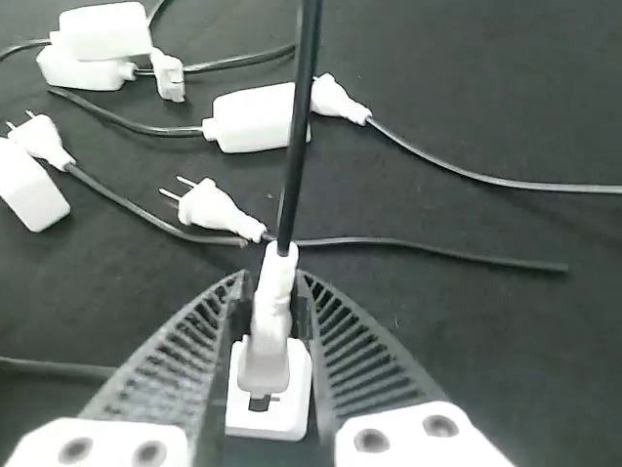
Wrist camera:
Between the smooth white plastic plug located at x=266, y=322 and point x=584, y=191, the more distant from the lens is point x=584, y=191.
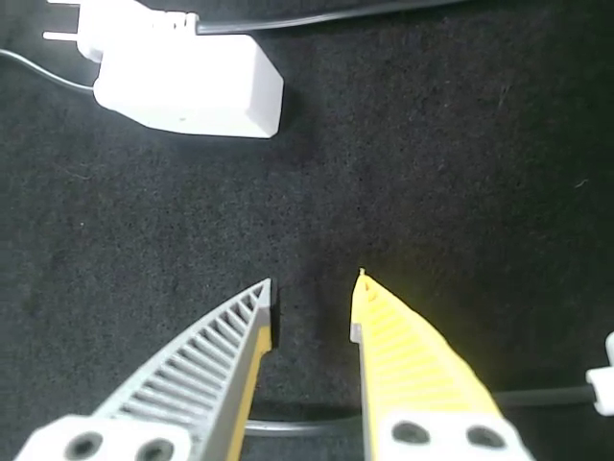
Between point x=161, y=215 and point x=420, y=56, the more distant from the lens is point x=161, y=215.
